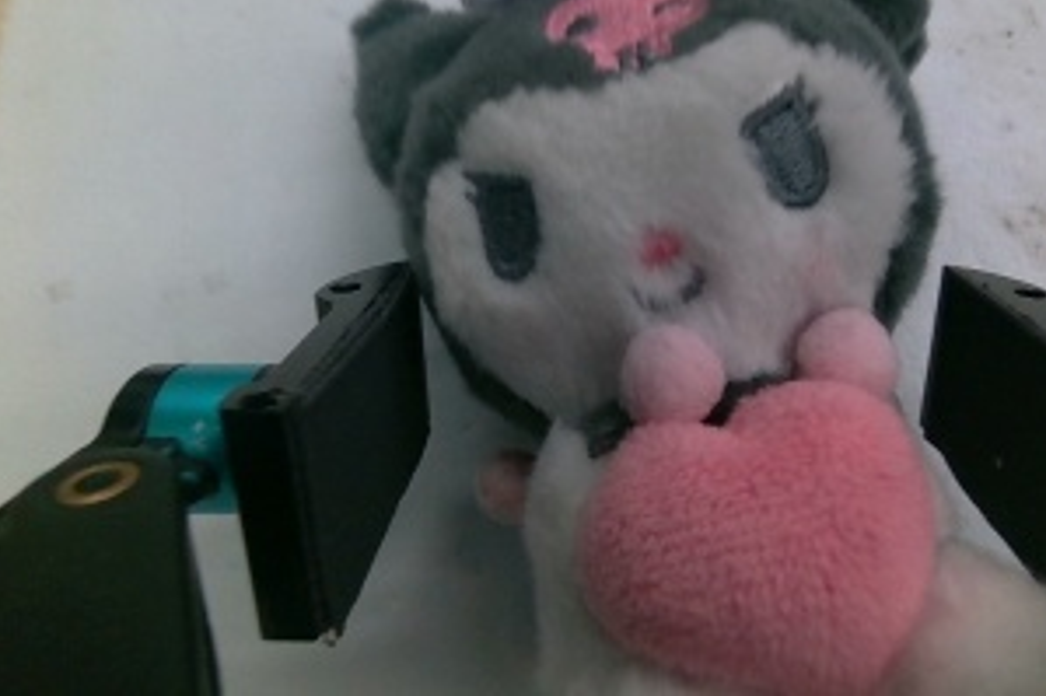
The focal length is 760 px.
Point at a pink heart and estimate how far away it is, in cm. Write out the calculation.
Position in the image: (757, 543)
Endpoints: (582, 538), (932, 538)
Size in the image = 932 - 582 = 350 px
True size: about 2.7 cm
Depth = focal length * true size / size in the image = 760 * 2.7 / 350 = 5.9 cm
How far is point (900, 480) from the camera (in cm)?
6.0
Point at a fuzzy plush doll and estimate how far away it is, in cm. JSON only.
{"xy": [641, 127], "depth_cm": 7.2}
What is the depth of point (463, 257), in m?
0.078
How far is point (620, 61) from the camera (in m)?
0.077
